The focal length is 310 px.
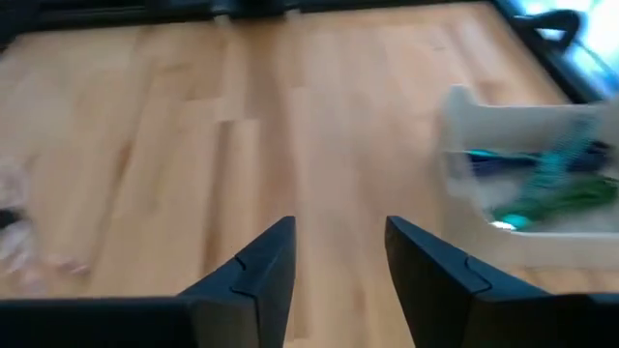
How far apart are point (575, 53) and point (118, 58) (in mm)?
614

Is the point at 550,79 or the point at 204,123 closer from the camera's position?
the point at 204,123

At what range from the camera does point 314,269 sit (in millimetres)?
259

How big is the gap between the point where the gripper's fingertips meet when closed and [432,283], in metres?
0.041

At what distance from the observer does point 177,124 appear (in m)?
0.357

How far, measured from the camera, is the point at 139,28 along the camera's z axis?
0.475m

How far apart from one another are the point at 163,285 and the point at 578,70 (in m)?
0.514

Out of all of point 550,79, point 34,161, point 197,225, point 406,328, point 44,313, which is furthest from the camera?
point 550,79

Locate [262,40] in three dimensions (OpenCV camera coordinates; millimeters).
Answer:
(-77, -193, 450)

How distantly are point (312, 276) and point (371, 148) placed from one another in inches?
5.86

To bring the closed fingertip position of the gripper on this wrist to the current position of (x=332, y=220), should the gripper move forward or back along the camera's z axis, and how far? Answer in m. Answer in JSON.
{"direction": "forward", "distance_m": 0.176}

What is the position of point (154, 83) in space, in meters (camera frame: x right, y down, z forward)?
(-0.208, -0.116, 0.399)

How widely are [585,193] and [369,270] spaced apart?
0.204 metres

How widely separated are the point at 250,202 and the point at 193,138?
0.108 metres

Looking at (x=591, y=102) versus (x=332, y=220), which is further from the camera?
(x=591, y=102)

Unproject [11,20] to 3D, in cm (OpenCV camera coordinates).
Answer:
(-44.3, -22.3, 45.2)

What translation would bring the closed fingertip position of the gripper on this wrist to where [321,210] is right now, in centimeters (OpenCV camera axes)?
(-0.6, 1.5, 18.2)

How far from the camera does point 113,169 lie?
0.322 meters

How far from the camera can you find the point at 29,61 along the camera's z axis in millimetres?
432

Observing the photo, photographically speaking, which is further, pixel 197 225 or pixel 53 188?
pixel 53 188

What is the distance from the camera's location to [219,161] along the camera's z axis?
1.065 ft

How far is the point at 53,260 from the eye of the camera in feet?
0.870

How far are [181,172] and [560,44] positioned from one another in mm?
503

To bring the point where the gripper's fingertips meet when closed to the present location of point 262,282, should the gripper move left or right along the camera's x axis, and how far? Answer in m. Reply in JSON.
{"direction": "left", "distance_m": 0.021}

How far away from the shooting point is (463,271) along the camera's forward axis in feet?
0.217

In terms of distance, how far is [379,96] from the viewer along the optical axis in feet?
1.241

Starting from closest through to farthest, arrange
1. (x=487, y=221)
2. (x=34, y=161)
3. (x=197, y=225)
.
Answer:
1. (x=487, y=221)
2. (x=197, y=225)
3. (x=34, y=161)
